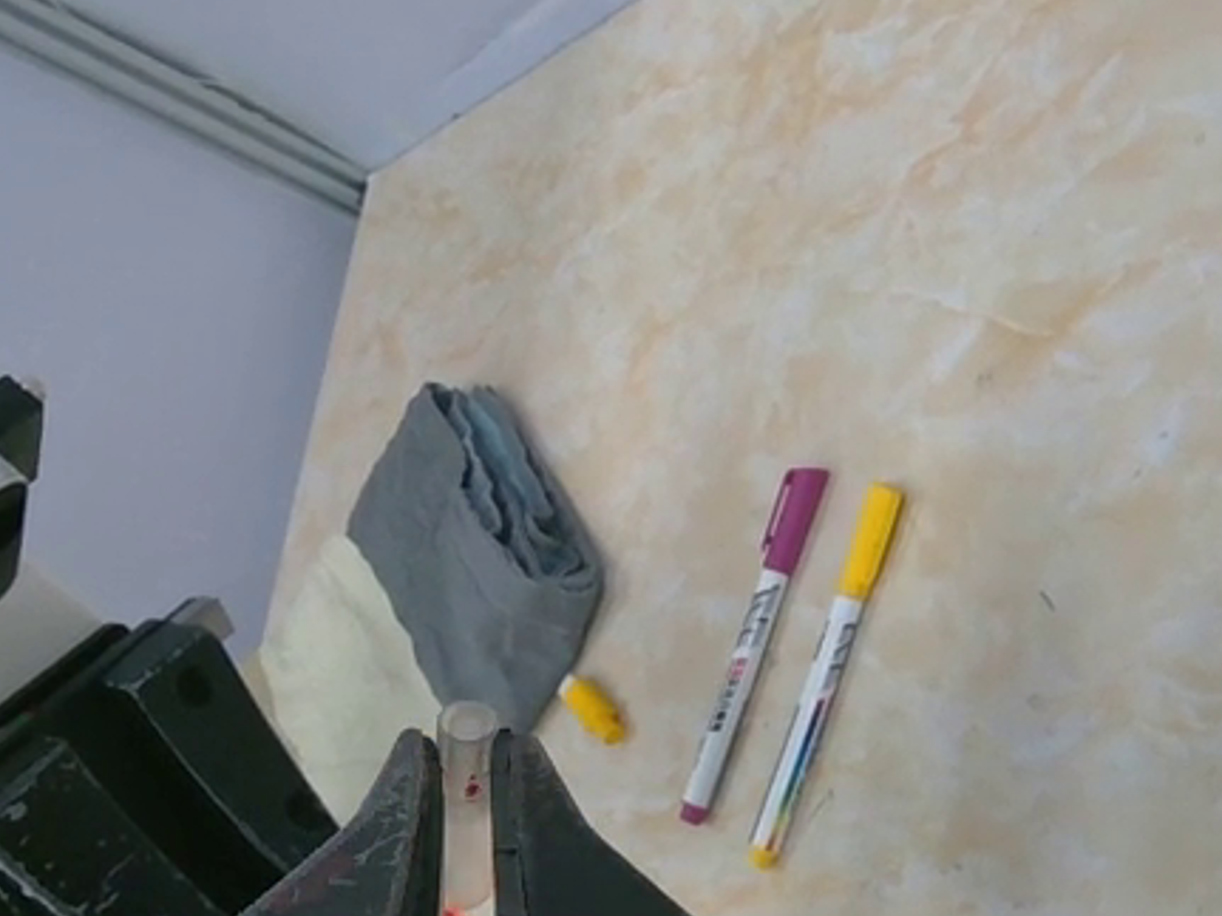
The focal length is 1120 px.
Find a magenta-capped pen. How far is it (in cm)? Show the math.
Position in the image: (798, 503)
Edge pixels: (691, 820), (809, 467)
Span in pixels = sqrt((809 - 691)**2 + (820 - 467)**2) = 372 px
Actual span ~ 13.8 cm
Depth = focal length * actual span / span in pixels = 1120 * 13.8 / 372 = 41.5 cm
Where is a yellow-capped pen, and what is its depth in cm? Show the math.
Position in the image: (880, 517)
Edge pixels: (762, 866), (888, 487)
Span in pixels = sqrt((888 - 762)**2 + (866 - 487)**2) = 399 px
Actual span ~ 13.8 cm
Depth = focal length * actual span / span in pixels = 1120 * 13.8 / 399 = 38.7 cm
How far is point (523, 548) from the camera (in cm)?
50.8
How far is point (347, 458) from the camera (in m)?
0.760
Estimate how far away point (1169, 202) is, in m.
0.333
